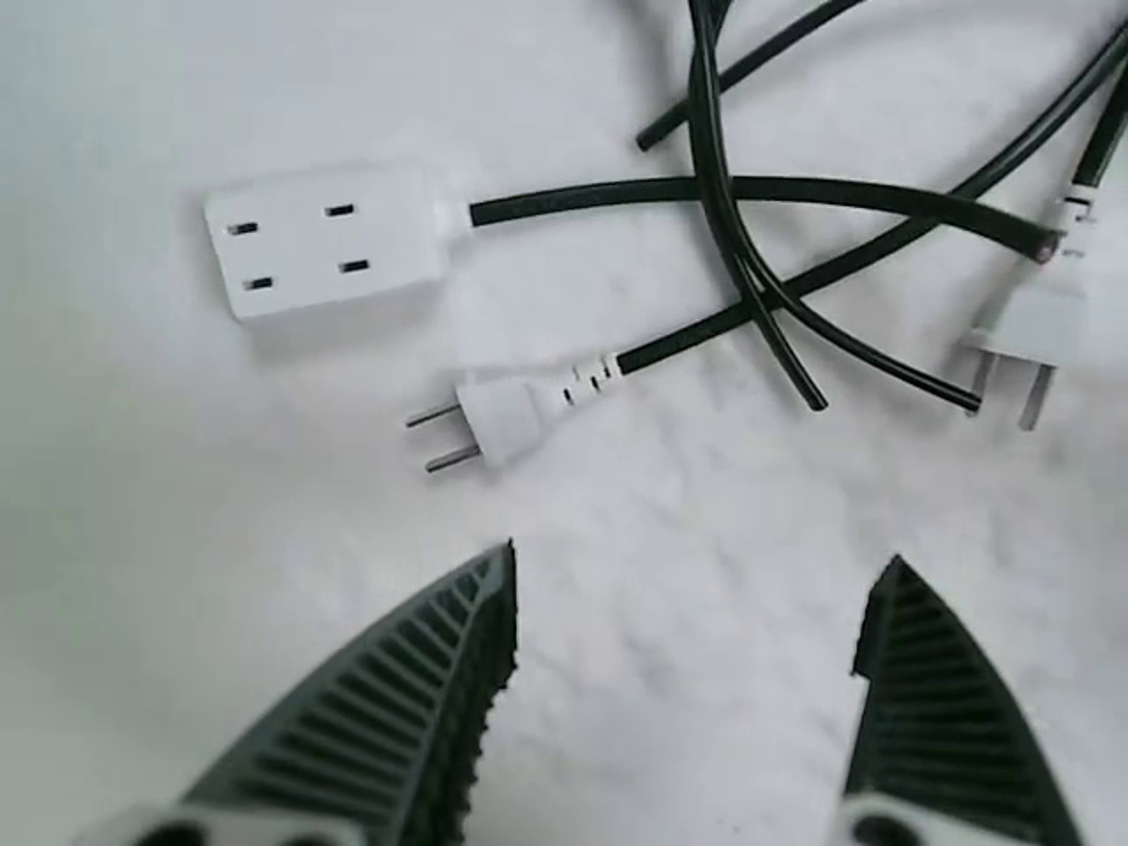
1. How wide must the gripper open to fit around the white two-socket outlet?
0.027 m
2. Estimate depth: the white two-socket outlet.
0.174 m
3. Need to know how long the white two-socket outlet is before moving on.
0.056 m
4. Roughly how far is the white two-prong plug at (512, 409) from the white two-socket outlet at (342, 233) in the actual scene?
0.055 m
5. How far away does the white two-prong plug at (512, 409) sit from the point where this was shot?
0.193 m
